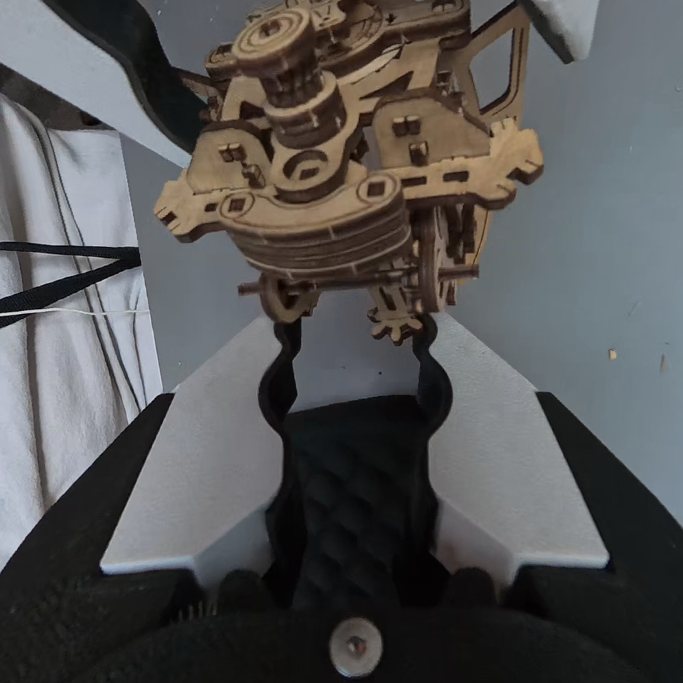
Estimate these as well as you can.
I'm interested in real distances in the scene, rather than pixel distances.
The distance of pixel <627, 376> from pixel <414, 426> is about 7 cm.
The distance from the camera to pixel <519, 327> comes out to 16 cm.
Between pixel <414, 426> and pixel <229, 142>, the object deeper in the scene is pixel <414, 426>.
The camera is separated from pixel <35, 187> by 29 cm.
